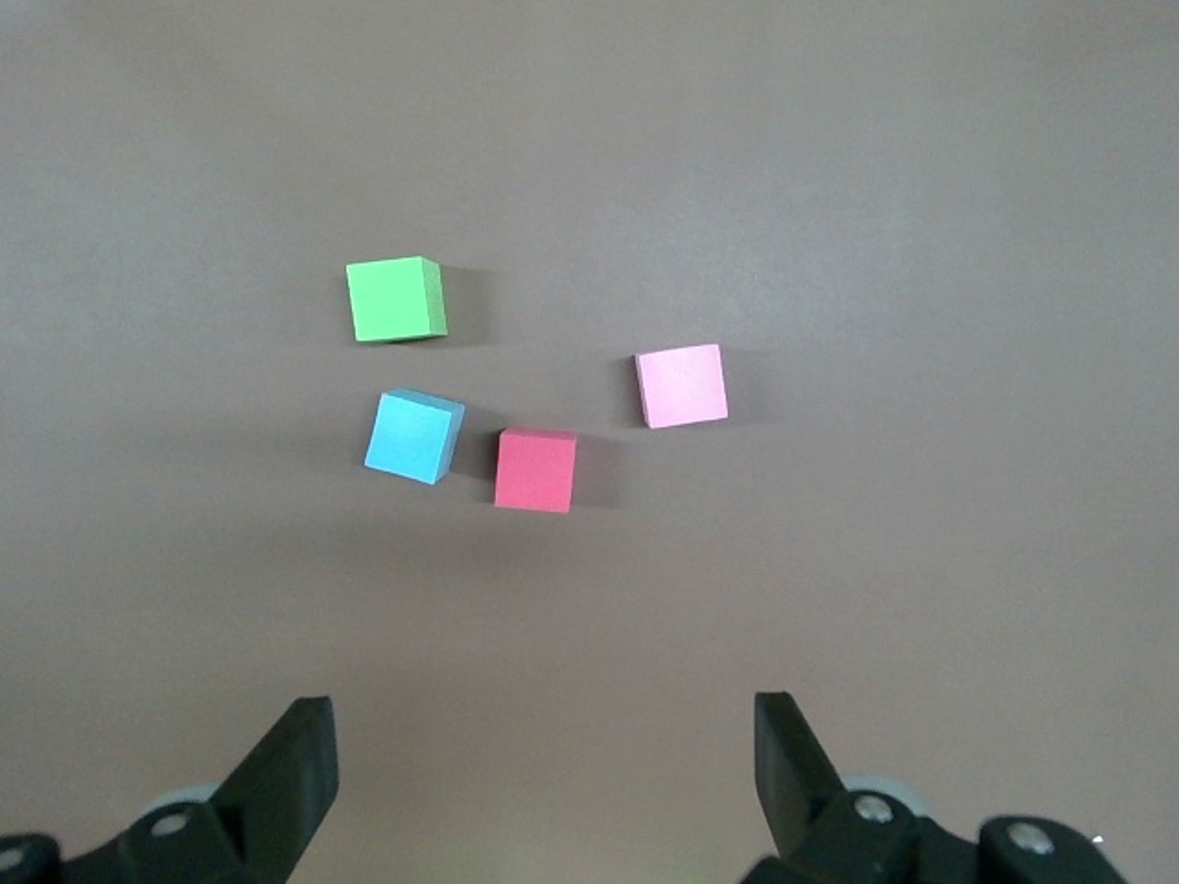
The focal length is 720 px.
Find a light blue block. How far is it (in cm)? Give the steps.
Position in the image: (415, 431)
Opposite edges: (404, 475), (424, 395)
Apparent size = sqrt((424 - 404)^2 + (475 - 395)^2) = 82 px
Physical size ≈ 6.7 cm
Depth = focal length * physical size / apparent size = 720 * 6.7 / 82 = 58.8 cm
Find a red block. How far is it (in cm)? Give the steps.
Position in the image: (535, 477)
Opposite edges: (532, 508), (538, 429)
Apparent size = sqrt((538 - 532)^2 + (508 - 429)^2) = 79 px
Physical size ≈ 6.4 cm
Depth = focal length * physical size / apparent size = 720 * 6.4 / 79 = 58.3 cm
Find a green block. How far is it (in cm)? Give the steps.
Position in the image: (395, 293)
Opposite edges: (392, 261), (401, 339)
Apparent size = sqrt((401 - 392)^2 + (339 - 261)^2) = 79 px
Physical size ≈ 6.0 cm
Depth = focal length * physical size / apparent size = 720 * 6.0 / 79 = 54.7 cm
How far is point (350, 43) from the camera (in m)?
0.583
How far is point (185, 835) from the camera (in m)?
0.100
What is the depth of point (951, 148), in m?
0.584
